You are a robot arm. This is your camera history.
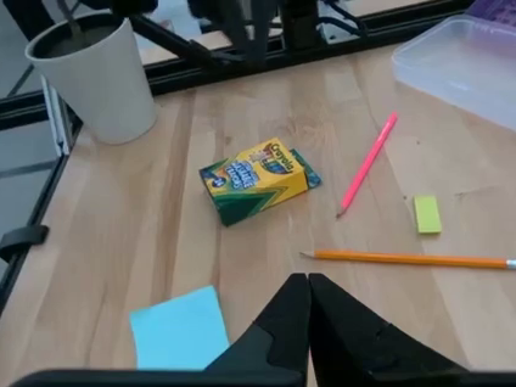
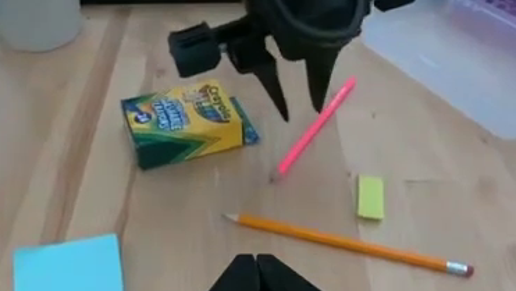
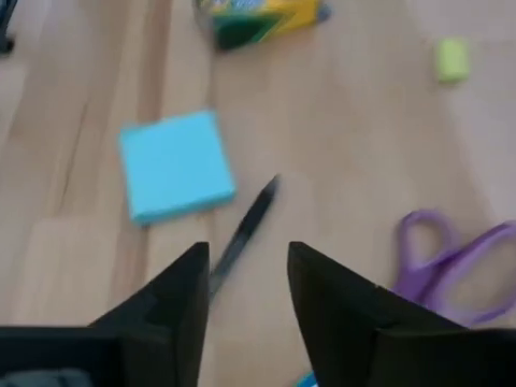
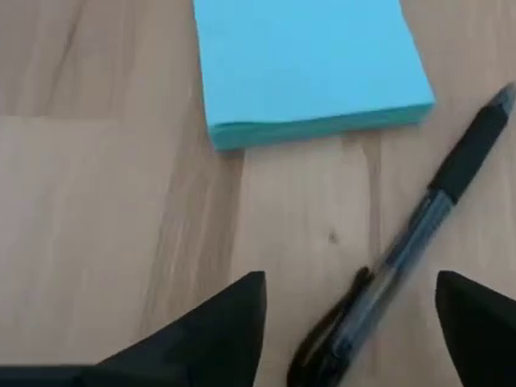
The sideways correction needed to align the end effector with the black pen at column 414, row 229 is 0.9 inches right.
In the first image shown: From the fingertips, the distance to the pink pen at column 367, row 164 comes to 13.4 inches.
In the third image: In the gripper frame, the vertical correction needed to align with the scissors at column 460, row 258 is 2.3 inches down.
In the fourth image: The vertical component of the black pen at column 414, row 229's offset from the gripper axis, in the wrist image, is 0.3 inches up.
